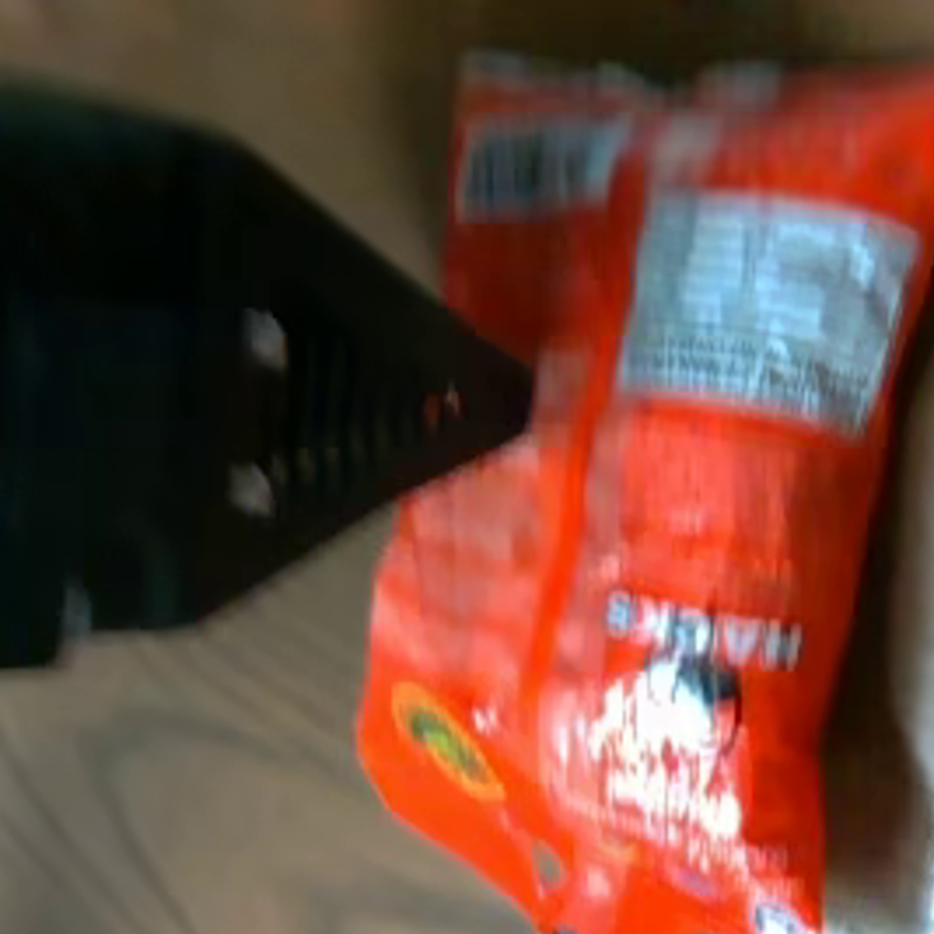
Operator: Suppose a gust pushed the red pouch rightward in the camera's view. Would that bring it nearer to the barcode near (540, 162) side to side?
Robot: No
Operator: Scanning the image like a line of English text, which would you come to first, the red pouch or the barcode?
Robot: The barcode
